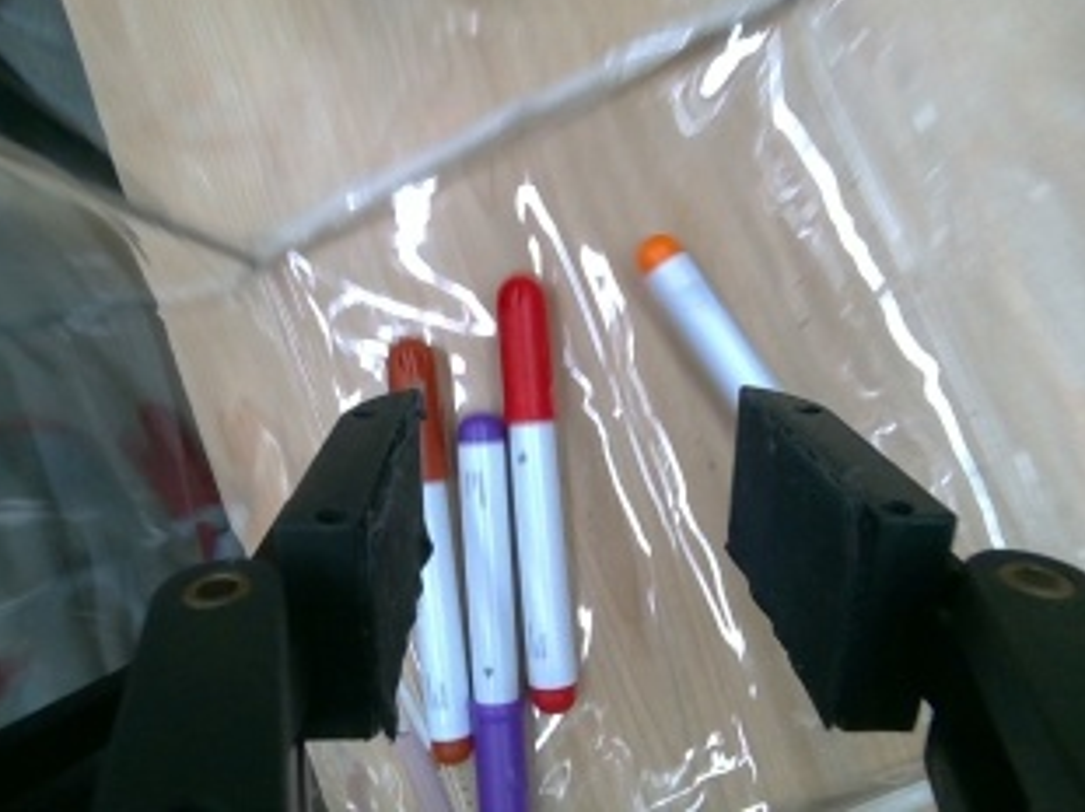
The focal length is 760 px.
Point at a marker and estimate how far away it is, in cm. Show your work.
Position in the image: (519, 295)
Edges: (519, 277), (555, 713)
Size in pixels = √((555 − 519)² + (713 − 277)²) = 437 px
Physical size ≈ 13.5 cm
Depth = focal length × physical size / size in pixels = 760 × 13.5 / 437 = 23.5 cm
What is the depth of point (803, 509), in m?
0.09
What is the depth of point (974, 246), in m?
0.23
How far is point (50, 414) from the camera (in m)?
0.29
